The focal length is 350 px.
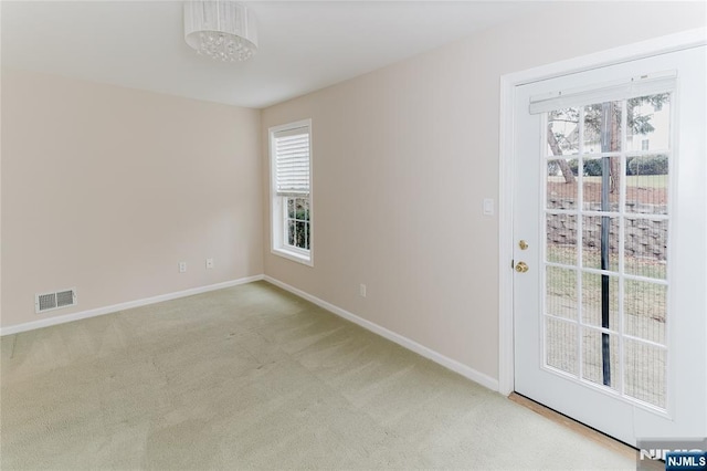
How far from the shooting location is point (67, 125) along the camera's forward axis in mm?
3623

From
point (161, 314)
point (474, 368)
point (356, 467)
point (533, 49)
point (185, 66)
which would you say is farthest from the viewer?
point (161, 314)

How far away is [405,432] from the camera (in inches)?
81.2

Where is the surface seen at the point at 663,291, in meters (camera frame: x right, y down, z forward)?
(1.59, 0.29, 1.82)

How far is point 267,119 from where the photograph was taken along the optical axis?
4988 mm

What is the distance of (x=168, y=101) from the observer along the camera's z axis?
13.9 feet

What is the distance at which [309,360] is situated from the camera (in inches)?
115

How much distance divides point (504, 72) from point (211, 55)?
192 centimetres

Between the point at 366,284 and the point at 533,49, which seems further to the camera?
the point at 366,284

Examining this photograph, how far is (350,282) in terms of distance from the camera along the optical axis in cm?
377

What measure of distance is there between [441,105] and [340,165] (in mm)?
1359

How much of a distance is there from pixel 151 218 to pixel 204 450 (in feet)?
10.3

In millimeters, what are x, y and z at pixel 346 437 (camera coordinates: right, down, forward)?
(-41, 1153, 2027)

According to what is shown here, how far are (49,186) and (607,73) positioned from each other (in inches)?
186

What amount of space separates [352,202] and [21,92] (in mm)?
3312

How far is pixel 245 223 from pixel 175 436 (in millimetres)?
3418

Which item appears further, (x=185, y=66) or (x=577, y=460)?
(x=185, y=66)

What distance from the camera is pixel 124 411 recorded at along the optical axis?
227cm

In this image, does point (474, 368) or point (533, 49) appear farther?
point (474, 368)

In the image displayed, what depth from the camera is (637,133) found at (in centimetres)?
185

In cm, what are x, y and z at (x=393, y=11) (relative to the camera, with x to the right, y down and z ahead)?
(25, -140, 222)

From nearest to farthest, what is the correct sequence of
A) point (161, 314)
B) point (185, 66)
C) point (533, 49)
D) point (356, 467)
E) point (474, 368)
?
point (356, 467) < point (533, 49) < point (474, 368) < point (185, 66) < point (161, 314)

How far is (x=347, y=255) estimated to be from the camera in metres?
3.79
